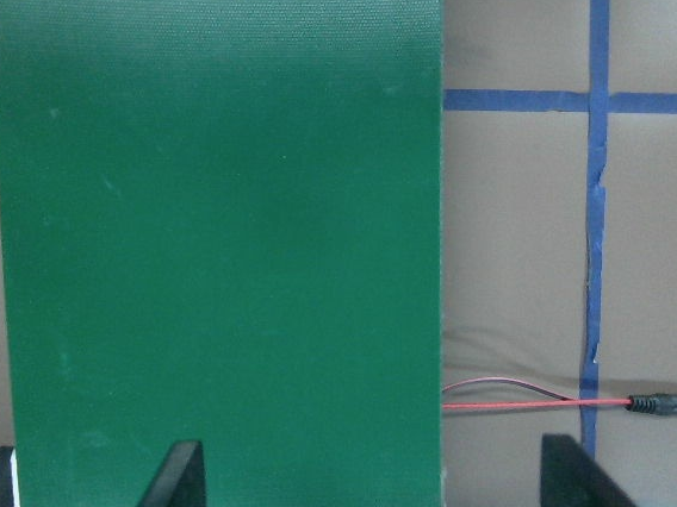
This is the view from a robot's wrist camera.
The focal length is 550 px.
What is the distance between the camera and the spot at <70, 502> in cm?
Approximately 19.1 centimeters.

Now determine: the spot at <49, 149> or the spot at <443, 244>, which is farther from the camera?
The spot at <443, 244>.

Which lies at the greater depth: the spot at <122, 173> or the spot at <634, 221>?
The spot at <634, 221>.

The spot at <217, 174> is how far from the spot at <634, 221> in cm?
Approximately 21.2 centimeters.

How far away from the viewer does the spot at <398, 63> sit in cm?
Approximately 18.8 centimeters.

